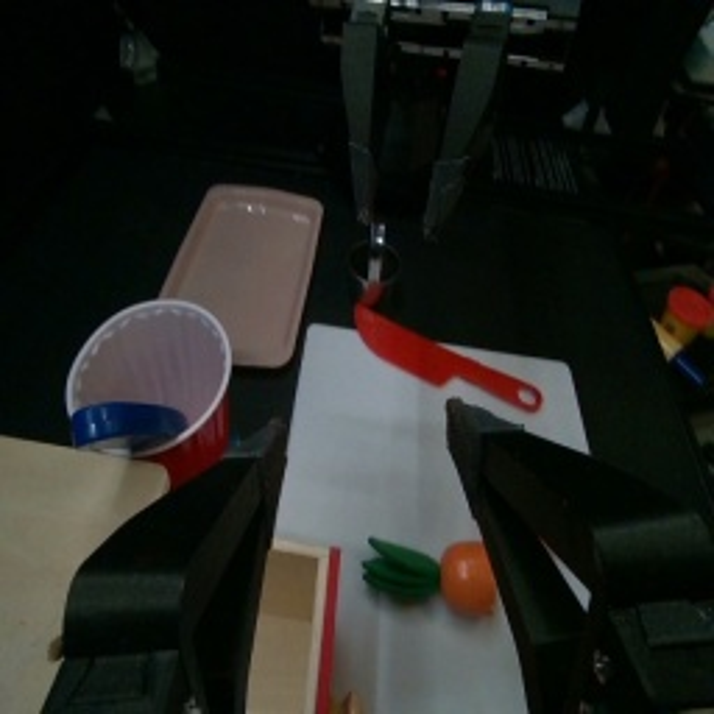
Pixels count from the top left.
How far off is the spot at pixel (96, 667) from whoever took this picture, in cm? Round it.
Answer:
Approx. 7 centimeters.
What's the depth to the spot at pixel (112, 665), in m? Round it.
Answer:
Approx. 0.07 meters.
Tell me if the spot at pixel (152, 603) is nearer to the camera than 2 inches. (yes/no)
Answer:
No.
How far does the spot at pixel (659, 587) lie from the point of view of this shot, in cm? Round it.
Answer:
Approx. 7 centimeters.
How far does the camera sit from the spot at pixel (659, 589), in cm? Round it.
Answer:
Approx. 7 centimeters.
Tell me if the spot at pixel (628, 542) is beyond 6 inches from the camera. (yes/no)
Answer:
No.
